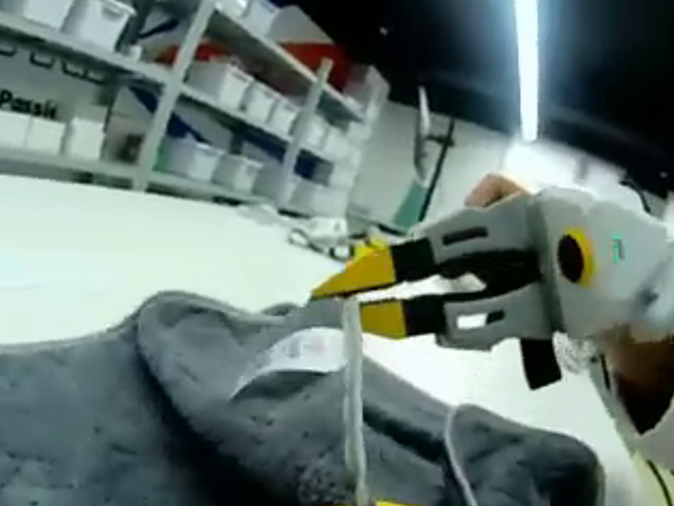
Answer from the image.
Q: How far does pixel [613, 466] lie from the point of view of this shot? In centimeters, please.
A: Roughly 37 centimeters.
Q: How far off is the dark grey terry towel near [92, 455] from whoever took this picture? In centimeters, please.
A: Roughly 17 centimeters.
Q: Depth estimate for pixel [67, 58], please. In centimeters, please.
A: Roughly 225 centimeters.
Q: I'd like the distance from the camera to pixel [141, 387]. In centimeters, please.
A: Roughly 23 centimeters.
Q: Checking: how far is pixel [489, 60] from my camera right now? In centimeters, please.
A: Roughly 433 centimeters.
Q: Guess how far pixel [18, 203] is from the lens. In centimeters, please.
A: Roughly 59 centimeters.
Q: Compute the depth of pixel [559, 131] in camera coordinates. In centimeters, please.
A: Roughly 557 centimeters.
